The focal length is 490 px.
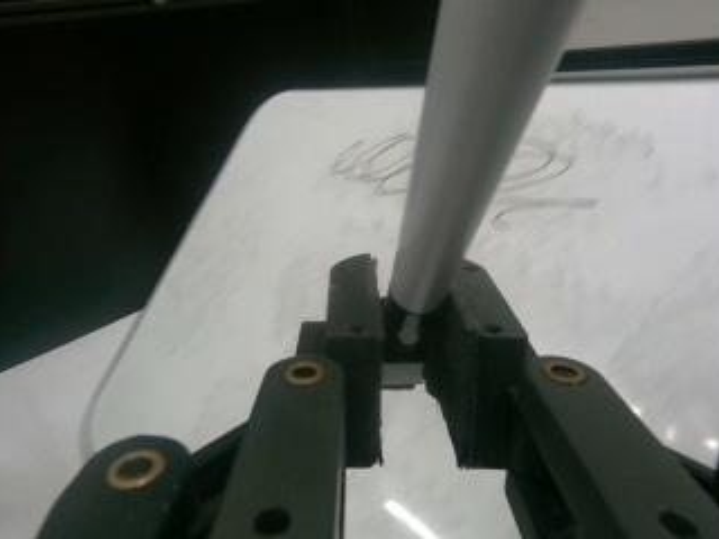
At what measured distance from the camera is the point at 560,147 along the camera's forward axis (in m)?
0.212

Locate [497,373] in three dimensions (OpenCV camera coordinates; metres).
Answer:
(0.021, 0.016, 0.073)

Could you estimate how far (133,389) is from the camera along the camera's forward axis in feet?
1.075

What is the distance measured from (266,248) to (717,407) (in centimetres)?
23.8

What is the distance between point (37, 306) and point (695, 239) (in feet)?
1.888

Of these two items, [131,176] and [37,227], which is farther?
[131,176]

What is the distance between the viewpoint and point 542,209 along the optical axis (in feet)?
0.669

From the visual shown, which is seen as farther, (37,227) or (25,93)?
(37,227)

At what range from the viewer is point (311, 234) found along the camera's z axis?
0.936ft

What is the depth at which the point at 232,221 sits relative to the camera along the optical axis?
34.1 centimetres

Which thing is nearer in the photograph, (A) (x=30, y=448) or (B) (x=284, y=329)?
(B) (x=284, y=329)

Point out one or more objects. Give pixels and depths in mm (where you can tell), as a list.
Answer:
- marker (470, 144)
- scribble (540, 176): 212 mm

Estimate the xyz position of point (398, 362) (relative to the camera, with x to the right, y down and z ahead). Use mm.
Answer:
(8, 18, 95)

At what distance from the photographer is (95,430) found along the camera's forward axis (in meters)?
0.335

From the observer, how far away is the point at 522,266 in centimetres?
19.9

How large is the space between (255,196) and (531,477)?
11.70 inches

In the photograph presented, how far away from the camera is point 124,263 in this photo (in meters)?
0.565

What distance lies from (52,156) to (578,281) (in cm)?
50.8
